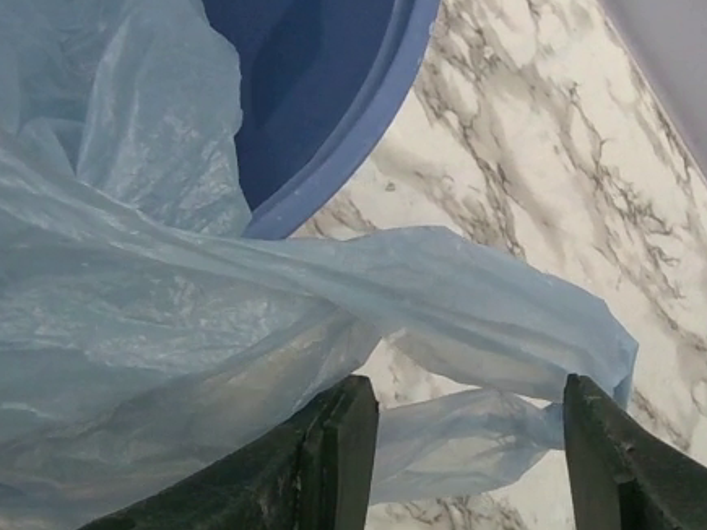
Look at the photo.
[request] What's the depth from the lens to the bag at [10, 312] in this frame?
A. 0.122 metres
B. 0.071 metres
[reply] A. 0.122 metres
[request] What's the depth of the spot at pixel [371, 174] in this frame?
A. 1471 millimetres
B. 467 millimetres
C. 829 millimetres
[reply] B. 467 millimetres
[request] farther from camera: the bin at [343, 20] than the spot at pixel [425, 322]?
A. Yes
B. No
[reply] A. Yes
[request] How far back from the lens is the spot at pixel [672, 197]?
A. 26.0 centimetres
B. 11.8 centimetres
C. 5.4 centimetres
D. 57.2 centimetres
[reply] D. 57.2 centimetres
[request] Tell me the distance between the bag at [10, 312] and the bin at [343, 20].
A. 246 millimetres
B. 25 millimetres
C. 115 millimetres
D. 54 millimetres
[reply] C. 115 millimetres
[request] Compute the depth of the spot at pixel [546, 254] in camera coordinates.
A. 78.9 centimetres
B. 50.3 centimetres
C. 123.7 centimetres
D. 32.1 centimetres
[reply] B. 50.3 centimetres
